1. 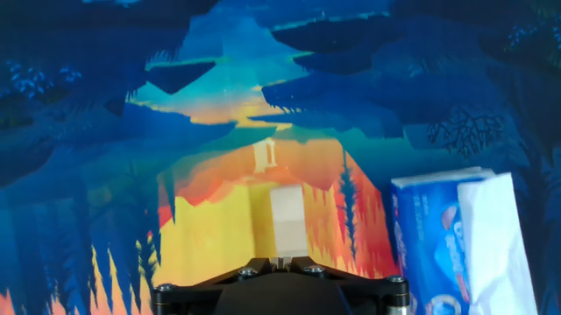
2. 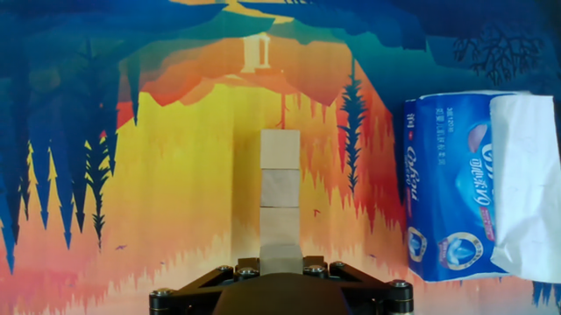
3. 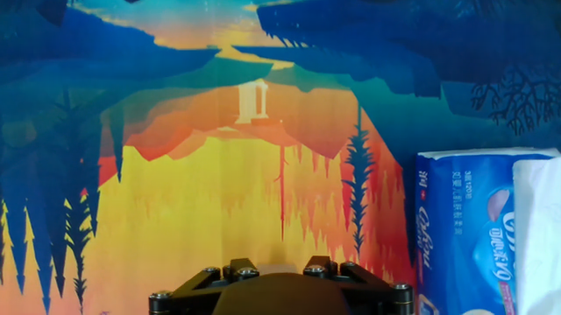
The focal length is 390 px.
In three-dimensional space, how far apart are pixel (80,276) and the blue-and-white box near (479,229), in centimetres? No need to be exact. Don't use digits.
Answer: twenty-eight centimetres
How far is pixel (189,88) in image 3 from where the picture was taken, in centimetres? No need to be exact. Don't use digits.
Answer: twenty-eight centimetres
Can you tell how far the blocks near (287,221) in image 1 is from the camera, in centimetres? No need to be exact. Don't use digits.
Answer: thirty-six centimetres
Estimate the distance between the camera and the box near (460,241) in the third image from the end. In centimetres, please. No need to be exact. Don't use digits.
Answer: thirty-five centimetres
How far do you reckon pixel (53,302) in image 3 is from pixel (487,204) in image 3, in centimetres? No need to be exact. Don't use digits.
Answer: thirty-one centimetres
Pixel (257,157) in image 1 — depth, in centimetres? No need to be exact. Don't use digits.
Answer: thirty-nine centimetres
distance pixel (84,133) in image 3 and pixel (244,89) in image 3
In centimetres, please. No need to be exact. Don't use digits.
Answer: twelve centimetres
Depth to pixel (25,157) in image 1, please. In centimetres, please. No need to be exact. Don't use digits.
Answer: thirty-seven centimetres
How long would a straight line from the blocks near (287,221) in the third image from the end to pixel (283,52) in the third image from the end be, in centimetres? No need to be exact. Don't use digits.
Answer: sixteen centimetres
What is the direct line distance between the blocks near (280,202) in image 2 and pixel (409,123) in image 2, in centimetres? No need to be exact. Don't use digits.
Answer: twelve centimetres
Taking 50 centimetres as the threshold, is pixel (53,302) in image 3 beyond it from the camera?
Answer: no
